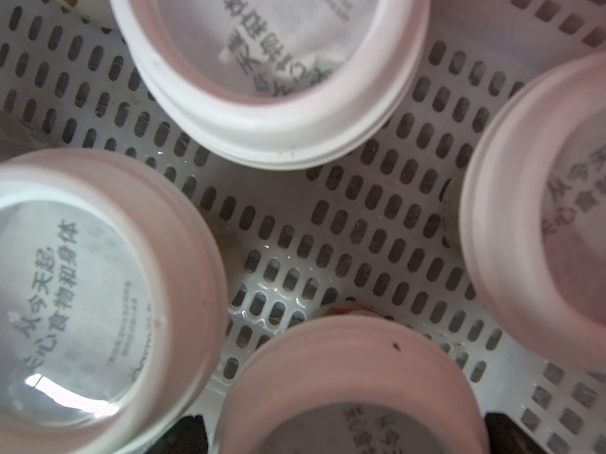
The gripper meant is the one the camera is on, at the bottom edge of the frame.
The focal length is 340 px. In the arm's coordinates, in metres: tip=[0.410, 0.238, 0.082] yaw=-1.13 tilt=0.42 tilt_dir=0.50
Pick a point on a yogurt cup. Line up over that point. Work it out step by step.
Yogurt cup: at (359, 445)
Where the gripper would land: (340, 436)
Error right in the picture ≈ 0.004 m
Error up in the picture ≈ 0.007 m, after correcting for the viewing angle (in raw pixels, the point is below the landing spot)
Picture right, in the arm's axes = (cos(yaw), sin(yaw)) = (cos(-1.13), sin(-1.13)) = (0.427, -0.904)
Picture up, in the arm's axes = (-sin(yaw), cos(yaw)) = (0.904, 0.427)
Move = error right × picture right + error up × picture up = 0.004 × (0.427, -0.904) + 0.007 × (0.904, 0.427) = (0.008, -0.001) m
Target = tip + move = (0.410, 0.238) + (0.008, -0.001) = (0.418, 0.237) m
Length of the move = √(0.008² + (-0.001)²) = 0.008 m
Lined up before moving (within 0.02 m)? 0.008 < 0.02, so yes
